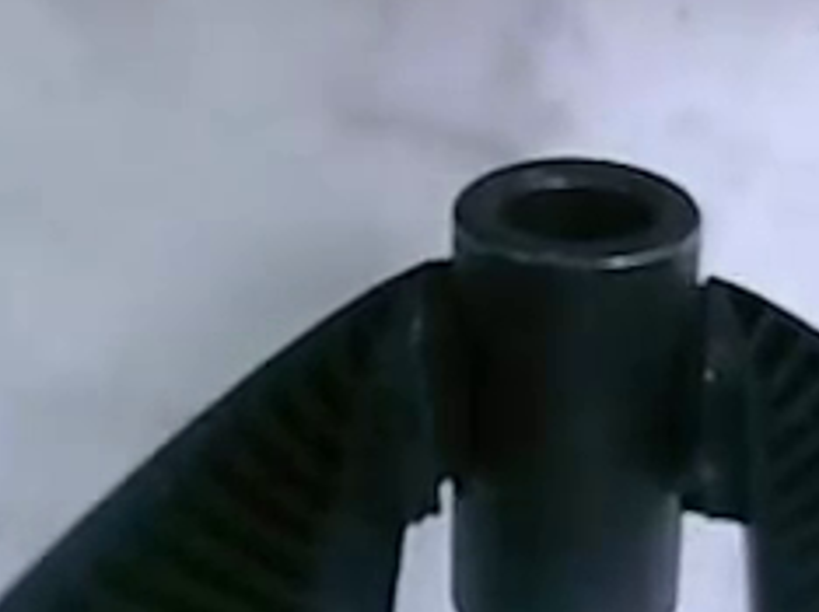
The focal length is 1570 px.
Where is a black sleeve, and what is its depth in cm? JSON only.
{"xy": [572, 424], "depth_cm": 12.2}
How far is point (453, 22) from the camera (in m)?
0.152
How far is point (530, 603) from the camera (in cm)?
12.7
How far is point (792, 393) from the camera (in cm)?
11.7
